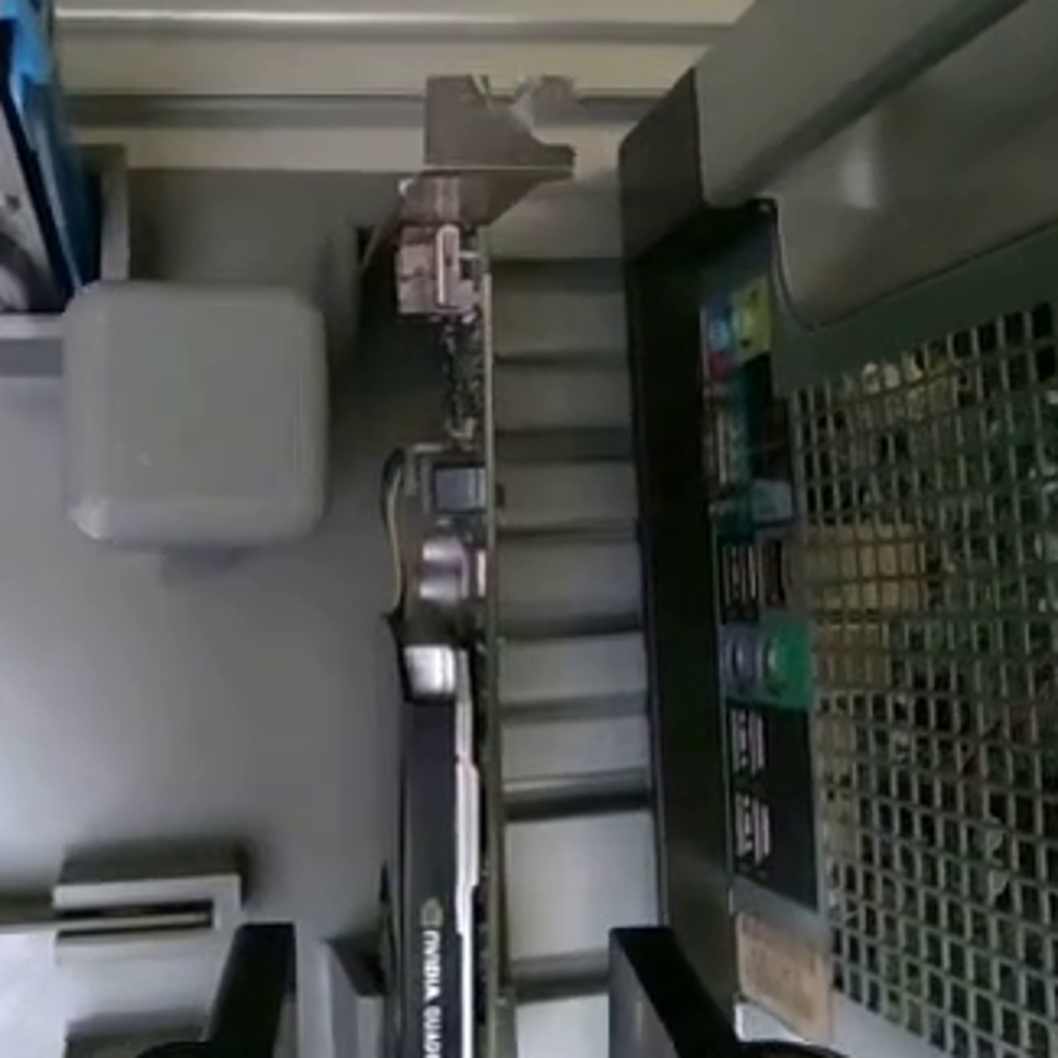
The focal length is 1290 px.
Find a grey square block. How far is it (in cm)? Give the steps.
Location: (190, 379)
Opposite edges: (66, 416), (327, 416)
Apparent span = 327 - 66 = 261 px
Actual span ~ 2.8 cm
Distance from the camera = focal length * actual span / apparent span = 1290 * 2.8 / 261 = 13.8 cm
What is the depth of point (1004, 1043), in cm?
18.3
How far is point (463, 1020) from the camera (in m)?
0.20
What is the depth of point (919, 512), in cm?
20.1
